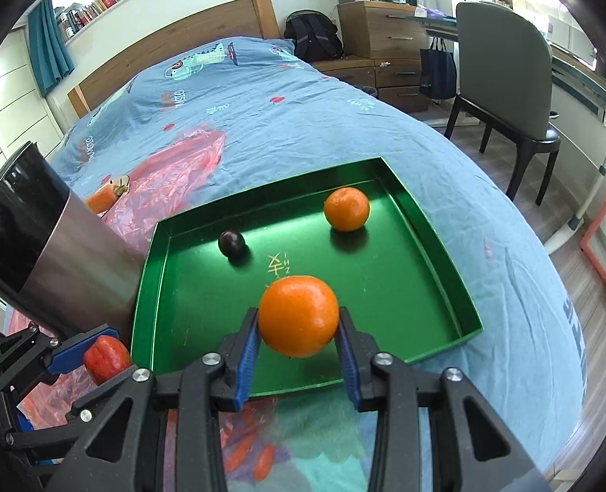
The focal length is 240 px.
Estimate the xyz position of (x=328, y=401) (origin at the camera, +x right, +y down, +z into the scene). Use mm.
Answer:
(19, 114, 150)

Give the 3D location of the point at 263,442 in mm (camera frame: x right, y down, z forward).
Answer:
(-28, 143, 131)

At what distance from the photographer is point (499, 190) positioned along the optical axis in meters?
0.25

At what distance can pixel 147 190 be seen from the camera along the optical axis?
352mm

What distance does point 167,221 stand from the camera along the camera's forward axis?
27.7cm

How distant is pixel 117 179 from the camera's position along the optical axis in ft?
1.50

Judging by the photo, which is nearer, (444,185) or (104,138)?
(444,185)

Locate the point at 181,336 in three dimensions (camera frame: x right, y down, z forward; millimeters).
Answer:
(-121, 89, 205)

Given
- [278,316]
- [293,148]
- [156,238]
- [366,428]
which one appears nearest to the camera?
[278,316]

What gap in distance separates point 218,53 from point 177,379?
4.335 feet

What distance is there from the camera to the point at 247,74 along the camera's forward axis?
0.86 meters

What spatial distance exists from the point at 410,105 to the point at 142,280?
5.970 feet

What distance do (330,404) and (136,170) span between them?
57.6cm

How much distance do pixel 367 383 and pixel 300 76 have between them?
909 millimetres

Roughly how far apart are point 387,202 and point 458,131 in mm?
1540

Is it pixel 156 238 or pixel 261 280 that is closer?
pixel 261 280

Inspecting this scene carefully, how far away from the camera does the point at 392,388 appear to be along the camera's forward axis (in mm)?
62

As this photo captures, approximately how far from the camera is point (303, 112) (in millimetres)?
458

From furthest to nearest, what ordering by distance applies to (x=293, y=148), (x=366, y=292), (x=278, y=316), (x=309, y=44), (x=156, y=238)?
(x=309, y=44) > (x=293, y=148) > (x=156, y=238) > (x=366, y=292) > (x=278, y=316)

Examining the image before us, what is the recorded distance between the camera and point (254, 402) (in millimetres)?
148

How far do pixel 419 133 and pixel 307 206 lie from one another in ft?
0.81

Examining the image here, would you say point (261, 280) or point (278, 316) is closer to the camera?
point (278, 316)

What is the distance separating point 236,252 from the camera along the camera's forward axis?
0.796 ft
